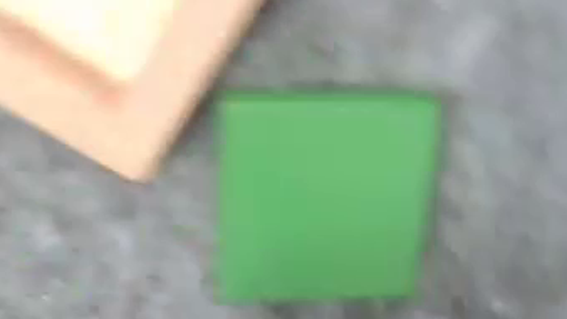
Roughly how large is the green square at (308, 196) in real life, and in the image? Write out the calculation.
Physical size ~ 3.7 cm
Edges: (218, 196), (435, 196)
Size in pixels = 435 - 218 = 217 px
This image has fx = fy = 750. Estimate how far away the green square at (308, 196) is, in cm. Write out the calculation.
Depth = focal length * physical size / size in pixels = 750 * 3.7 / 217 = 12.8 cm
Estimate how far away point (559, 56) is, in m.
0.125
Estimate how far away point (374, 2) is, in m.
0.121
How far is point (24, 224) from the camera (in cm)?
13.8
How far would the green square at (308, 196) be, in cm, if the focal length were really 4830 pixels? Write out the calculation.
Depth = focal length * physical size / size in pixels = 4830 * 3.7 / 217 = 82.4 cm
